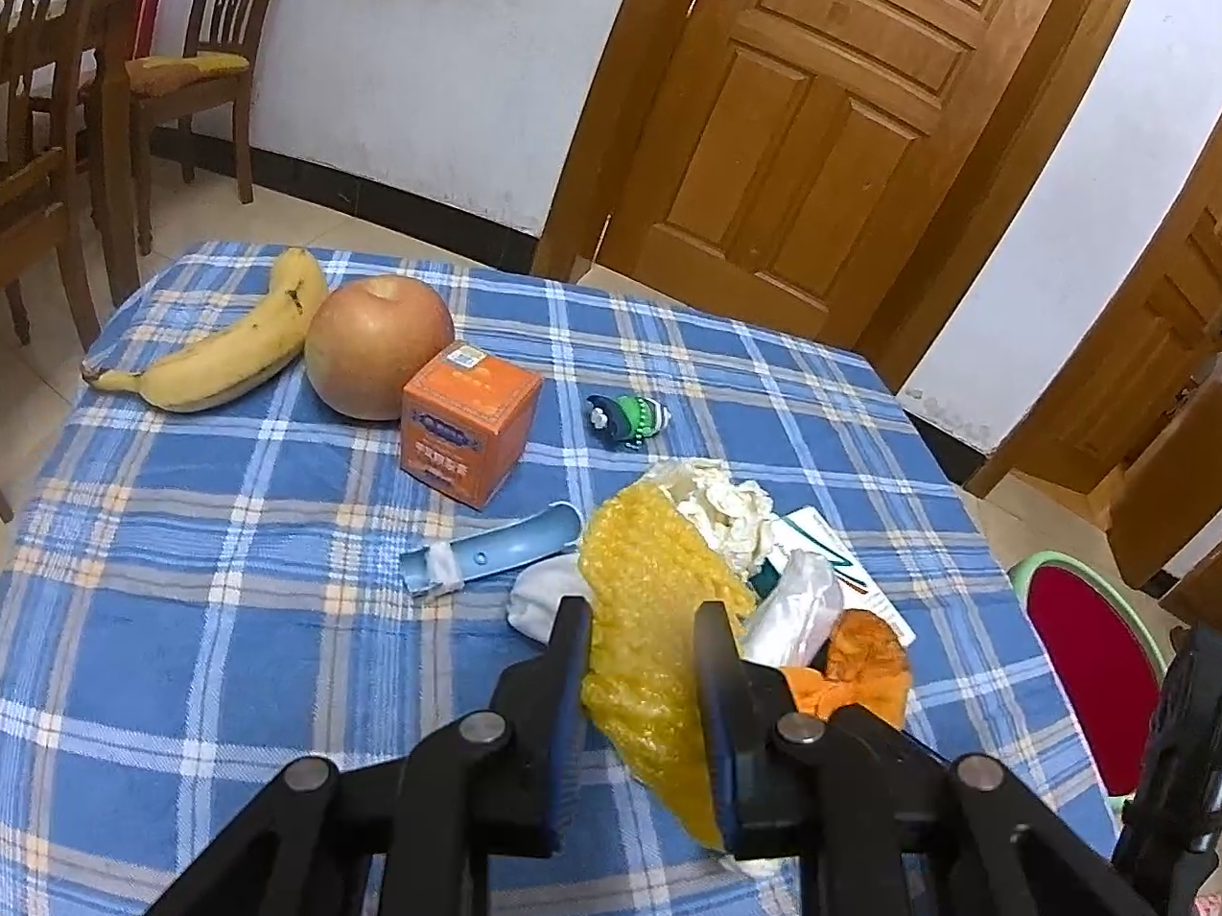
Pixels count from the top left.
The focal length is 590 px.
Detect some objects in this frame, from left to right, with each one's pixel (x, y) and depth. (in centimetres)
yellow banana: [221, 366], 20.9 cm
brown round fruit: [369, 337], 21.7 cm
crumpled white paper: [444, 571], 20.8 cm
orange box: [466, 419], 21.6 cm
light blue plastic tool: [544, 534], 23.4 cm
green and black toy: [628, 421], 30.2 cm
crumpled white paper: [731, 518], 23.3 cm
clear plastic bag: [799, 616], 21.3 cm
red stool: [1108, 664], 41.8 cm

